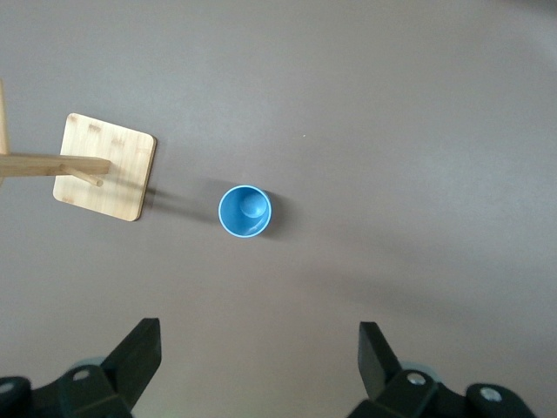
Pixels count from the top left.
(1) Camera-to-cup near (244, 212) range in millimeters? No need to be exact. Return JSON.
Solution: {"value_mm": 606}
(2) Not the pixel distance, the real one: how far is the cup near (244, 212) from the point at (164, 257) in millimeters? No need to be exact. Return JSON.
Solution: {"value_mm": 174}
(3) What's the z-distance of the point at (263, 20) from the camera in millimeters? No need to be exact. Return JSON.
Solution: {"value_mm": 566}
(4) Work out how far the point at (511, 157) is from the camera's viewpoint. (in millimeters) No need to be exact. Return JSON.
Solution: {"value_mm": 582}
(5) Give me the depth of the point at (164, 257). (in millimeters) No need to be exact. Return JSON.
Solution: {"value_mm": 624}
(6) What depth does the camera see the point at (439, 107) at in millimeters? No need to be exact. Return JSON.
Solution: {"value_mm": 575}
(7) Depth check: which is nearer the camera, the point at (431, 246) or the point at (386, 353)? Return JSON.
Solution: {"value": "point at (386, 353)"}
